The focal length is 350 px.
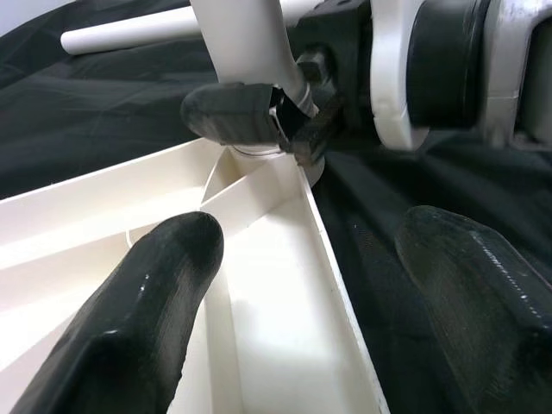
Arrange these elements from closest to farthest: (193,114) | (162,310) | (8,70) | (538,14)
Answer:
1. (162,310)
2. (538,14)
3. (193,114)
4. (8,70)

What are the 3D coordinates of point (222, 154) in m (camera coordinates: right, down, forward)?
(-0.035, -0.033, 0.217)

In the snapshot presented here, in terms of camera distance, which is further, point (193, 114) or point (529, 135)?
point (193, 114)

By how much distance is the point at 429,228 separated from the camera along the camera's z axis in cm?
8.3

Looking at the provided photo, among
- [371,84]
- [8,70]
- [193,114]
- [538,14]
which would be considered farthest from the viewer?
[8,70]

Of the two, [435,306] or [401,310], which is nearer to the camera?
[435,306]

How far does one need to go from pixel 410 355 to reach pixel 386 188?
0.330 feet

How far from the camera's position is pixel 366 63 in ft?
0.408

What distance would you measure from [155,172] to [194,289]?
174 mm

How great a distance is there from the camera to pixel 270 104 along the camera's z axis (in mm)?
132

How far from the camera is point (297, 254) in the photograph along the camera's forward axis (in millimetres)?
192

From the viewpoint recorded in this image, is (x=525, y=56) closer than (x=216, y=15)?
Yes

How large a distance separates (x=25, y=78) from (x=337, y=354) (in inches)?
21.41

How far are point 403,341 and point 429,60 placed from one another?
11.9 cm

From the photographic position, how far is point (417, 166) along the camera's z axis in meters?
0.220

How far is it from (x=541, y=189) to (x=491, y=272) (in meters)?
0.170

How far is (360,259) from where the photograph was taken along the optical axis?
0.628ft

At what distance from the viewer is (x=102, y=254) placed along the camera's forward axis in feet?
0.654

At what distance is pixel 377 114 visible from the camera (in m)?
0.125

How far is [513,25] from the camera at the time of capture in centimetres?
9.6

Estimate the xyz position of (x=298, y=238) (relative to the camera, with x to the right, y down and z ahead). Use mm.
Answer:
(12, 18, 198)

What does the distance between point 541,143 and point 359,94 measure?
62 millimetres

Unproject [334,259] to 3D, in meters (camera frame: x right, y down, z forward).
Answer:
(0.024, 0.022, 0.149)
